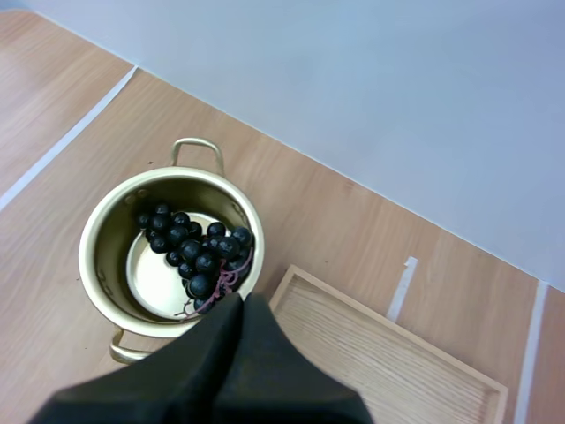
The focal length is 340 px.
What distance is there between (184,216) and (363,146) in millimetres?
215

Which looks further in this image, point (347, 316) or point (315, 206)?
point (315, 206)

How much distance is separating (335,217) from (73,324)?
0.308 metres

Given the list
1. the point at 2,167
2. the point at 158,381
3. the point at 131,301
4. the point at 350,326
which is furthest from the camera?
the point at 2,167

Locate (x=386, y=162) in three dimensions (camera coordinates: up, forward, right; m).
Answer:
(0.061, 0.396, 0.115)

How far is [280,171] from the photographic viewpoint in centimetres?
44.4

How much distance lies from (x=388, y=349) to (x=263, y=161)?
0.882ft

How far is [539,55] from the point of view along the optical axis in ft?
0.748

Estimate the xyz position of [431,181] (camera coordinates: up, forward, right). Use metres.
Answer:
(0.038, 0.385, 0.163)

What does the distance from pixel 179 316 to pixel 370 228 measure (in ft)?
0.804

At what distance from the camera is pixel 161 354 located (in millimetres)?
71

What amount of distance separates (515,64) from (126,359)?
35.7 centimetres

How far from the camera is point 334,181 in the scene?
0.449 meters

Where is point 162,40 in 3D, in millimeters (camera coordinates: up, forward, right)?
(212, 411, -150)

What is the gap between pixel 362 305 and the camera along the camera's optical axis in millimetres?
364

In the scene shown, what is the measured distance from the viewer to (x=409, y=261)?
0.418 metres

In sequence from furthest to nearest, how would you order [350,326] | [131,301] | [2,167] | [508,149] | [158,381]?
[2,167] → [350,326] → [131,301] → [508,149] → [158,381]

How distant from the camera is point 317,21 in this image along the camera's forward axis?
0.948ft

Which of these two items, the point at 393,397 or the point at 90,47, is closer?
the point at 393,397

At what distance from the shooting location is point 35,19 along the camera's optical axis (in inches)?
19.36

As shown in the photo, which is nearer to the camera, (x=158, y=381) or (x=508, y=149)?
(x=158, y=381)

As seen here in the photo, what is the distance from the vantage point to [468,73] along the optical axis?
0.262 m

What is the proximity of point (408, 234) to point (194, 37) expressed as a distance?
34.4cm
